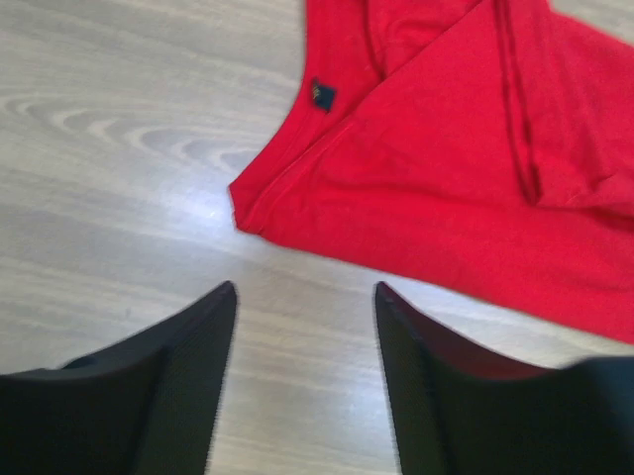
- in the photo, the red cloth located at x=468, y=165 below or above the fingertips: above
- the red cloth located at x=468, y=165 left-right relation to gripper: right
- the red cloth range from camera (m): 0.256
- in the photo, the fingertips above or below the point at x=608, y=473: above
